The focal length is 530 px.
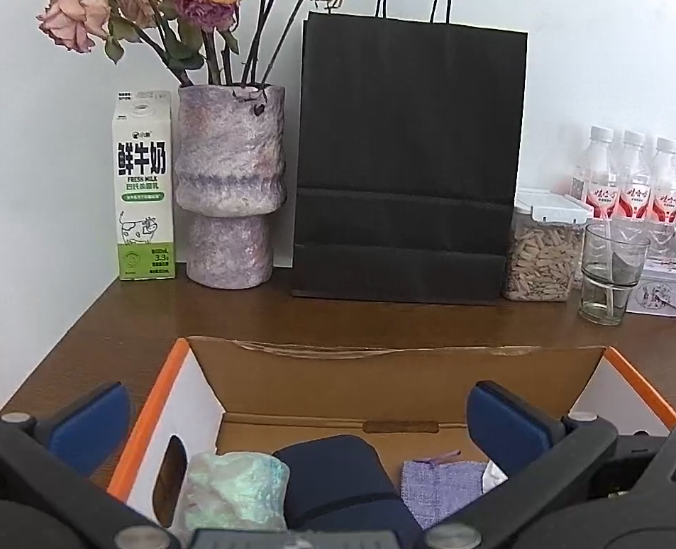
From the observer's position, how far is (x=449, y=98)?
561 mm

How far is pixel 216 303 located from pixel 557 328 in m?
0.397

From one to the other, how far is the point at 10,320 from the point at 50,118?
353 mm

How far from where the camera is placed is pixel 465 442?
0.383 meters

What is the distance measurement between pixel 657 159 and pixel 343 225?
486 millimetres

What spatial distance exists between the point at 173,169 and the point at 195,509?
45.6cm

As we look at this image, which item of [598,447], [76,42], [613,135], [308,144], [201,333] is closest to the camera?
[598,447]

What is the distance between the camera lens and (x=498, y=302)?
0.643 metres

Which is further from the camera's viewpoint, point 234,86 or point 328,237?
point 328,237

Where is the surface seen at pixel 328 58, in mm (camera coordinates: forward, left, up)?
(552, 9, 238)

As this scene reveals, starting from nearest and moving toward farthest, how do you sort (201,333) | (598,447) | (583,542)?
1. (583,542)
2. (598,447)
3. (201,333)

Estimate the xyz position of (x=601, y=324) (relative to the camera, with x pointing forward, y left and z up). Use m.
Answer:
(0.596, -0.327, -0.064)

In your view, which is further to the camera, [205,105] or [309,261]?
[309,261]

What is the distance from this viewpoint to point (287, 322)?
565mm

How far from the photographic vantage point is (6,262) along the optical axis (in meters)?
0.731

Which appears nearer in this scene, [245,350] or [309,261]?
[245,350]

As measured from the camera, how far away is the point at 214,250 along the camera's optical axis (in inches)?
24.37

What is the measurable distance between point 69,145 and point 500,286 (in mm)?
614

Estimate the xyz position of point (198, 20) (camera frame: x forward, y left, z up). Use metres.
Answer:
(0.453, 0.130, 0.243)

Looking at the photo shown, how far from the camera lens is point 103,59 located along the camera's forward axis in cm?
63.1

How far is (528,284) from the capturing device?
2.108 ft

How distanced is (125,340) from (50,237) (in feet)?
1.111

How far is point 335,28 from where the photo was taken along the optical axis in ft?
1.783
